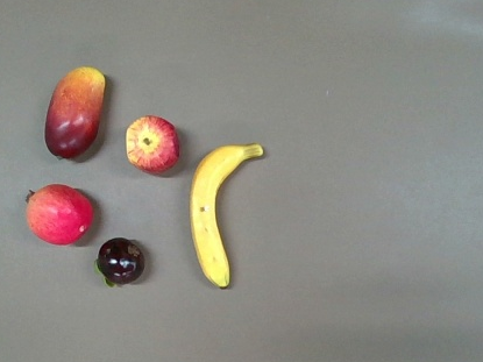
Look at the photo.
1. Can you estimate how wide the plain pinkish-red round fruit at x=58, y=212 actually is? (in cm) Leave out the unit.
8.0
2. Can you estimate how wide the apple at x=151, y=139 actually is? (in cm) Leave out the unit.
6.2
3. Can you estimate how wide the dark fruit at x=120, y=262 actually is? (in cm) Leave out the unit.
5.8
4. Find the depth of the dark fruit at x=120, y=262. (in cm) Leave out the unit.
57.0
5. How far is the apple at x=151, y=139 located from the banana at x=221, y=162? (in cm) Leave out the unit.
9.2
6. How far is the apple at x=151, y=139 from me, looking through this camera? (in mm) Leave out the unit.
548
